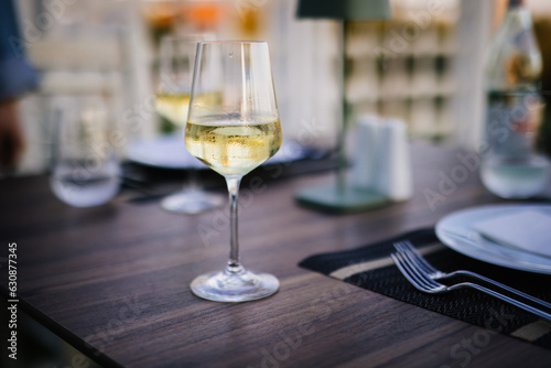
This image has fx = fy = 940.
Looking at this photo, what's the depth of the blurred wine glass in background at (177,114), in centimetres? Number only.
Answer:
116.2
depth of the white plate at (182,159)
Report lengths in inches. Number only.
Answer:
49.5
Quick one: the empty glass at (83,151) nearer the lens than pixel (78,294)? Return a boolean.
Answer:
False
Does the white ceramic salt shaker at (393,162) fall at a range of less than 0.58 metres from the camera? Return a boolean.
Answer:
False
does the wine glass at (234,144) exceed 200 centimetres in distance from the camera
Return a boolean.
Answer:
False
